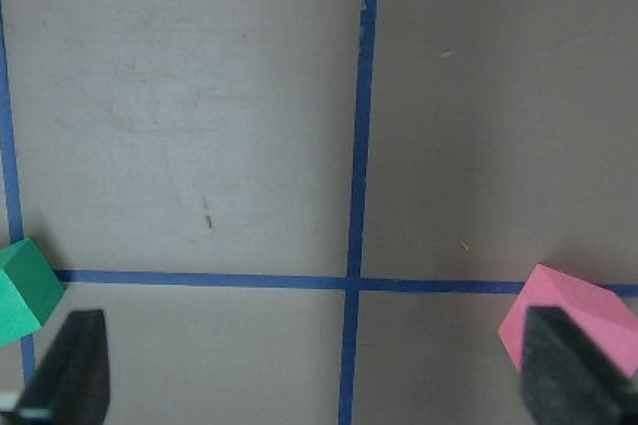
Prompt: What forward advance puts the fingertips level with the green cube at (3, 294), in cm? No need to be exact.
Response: 26 cm

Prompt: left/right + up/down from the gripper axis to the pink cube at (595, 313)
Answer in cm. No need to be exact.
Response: 19 cm right; 12 cm down

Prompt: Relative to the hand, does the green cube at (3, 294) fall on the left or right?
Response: left

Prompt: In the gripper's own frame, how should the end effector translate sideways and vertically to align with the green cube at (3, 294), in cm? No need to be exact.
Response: 19 cm left; 11 cm down

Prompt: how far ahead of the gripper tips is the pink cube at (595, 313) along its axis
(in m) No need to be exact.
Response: 0.26 m

